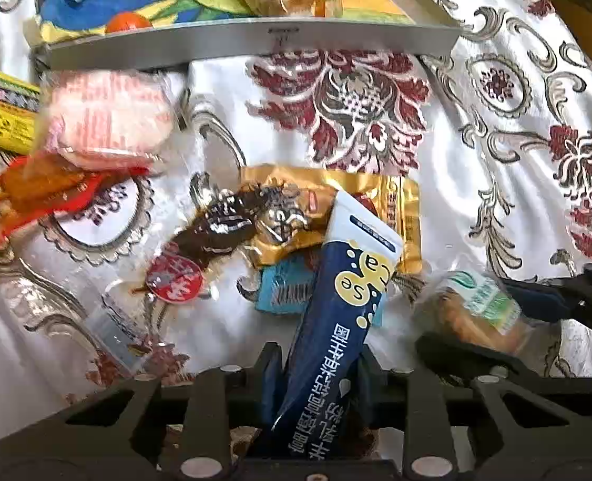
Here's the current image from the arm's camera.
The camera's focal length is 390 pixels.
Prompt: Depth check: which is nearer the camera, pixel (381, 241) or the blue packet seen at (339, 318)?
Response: the blue packet seen at (339, 318)

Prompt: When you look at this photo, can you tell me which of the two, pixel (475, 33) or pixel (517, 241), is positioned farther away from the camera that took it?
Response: pixel (475, 33)

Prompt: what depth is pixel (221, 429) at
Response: approximately 7.2 cm

